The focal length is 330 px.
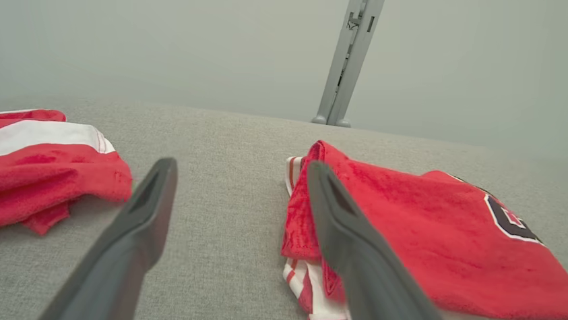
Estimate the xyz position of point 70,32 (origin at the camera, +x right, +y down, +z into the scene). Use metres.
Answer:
(-0.502, -0.303, 0.699)

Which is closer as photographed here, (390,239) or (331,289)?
(331,289)

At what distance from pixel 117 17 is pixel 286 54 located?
0.408 meters

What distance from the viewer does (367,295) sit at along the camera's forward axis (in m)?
0.073

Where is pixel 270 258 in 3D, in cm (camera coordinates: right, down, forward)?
(-1.1, 7.8, 26.3)

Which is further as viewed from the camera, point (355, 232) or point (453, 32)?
point (453, 32)

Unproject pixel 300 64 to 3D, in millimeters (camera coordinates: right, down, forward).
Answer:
(39, -236, 823)

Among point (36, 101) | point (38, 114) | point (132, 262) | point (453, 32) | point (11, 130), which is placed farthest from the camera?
point (453, 32)

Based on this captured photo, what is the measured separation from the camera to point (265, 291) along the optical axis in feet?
0.783

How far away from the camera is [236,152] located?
1.259ft

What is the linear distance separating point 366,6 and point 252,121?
1.592 feet

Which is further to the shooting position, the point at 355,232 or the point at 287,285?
the point at 287,285

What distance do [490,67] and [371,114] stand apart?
0.302 meters

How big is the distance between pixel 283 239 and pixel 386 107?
73.2 cm

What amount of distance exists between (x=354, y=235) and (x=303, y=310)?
0.568ft

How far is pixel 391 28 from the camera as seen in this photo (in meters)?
0.808

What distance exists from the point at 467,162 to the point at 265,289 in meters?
0.389

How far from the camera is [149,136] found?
1.225ft

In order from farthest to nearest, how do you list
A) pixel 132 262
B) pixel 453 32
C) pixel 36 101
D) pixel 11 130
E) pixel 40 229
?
pixel 453 32 > pixel 36 101 > pixel 11 130 > pixel 40 229 > pixel 132 262

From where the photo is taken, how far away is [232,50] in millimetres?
782

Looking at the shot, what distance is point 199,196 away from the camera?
0.301 m

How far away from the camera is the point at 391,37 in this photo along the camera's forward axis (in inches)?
32.22

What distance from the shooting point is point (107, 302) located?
0.193ft
